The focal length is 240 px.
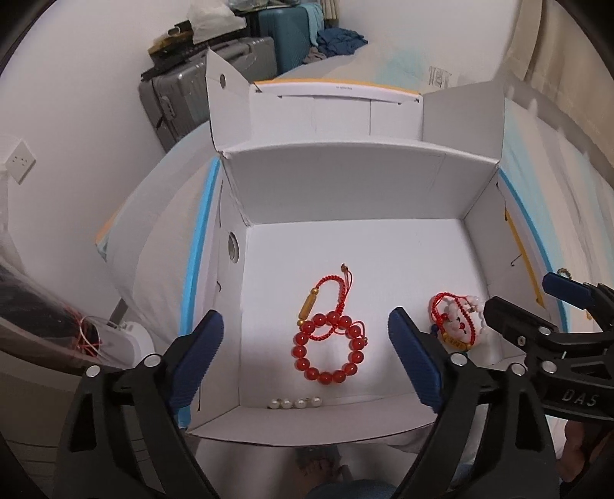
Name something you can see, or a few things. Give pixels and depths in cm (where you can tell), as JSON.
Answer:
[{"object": "open white cardboard box", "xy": [345, 184], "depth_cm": 25.2}, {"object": "gold tube", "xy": [307, 306], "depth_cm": 24.7}, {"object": "plastic bag", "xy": [35, 315]}, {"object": "red bead bracelet", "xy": [330, 353]}]

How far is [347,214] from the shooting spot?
0.971 feet

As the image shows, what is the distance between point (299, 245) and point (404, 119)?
1.125 feet

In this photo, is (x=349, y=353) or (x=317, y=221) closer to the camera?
(x=349, y=353)

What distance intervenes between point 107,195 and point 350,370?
84.8cm

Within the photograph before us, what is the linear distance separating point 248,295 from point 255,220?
0.097 meters

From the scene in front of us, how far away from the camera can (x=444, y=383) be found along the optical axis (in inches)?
2.38

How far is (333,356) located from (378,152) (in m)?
0.212

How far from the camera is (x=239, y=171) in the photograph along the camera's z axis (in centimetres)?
22.5

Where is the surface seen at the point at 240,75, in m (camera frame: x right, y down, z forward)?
(-0.099, -0.269, 0.274)

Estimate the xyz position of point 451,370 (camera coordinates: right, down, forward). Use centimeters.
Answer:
(5.2, 4.2, 6.4)

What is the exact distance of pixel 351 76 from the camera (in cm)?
61.3

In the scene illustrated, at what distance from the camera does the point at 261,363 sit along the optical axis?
0.224 m

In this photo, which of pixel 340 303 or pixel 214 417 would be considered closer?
pixel 214 417

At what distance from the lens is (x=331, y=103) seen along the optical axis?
37.3 centimetres

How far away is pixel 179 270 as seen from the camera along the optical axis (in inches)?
11.20

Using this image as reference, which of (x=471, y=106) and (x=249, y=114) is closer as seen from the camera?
(x=471, y=106)

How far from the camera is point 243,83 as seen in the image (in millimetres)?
301
